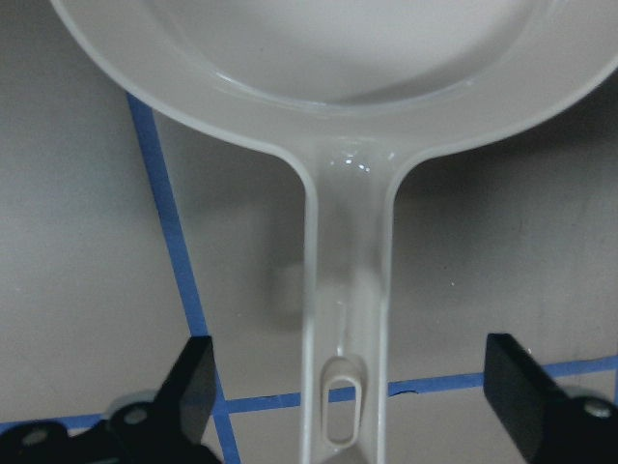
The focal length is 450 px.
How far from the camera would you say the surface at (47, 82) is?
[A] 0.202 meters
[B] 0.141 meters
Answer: A
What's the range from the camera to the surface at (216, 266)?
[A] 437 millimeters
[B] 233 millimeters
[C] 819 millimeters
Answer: B
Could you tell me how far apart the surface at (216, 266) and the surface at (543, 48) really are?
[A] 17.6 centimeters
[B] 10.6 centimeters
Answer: A
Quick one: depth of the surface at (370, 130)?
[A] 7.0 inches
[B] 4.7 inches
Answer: A
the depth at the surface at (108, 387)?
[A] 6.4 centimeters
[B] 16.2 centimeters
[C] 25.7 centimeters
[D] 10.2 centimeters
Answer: C
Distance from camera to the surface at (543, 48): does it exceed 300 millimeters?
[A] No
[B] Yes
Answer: A
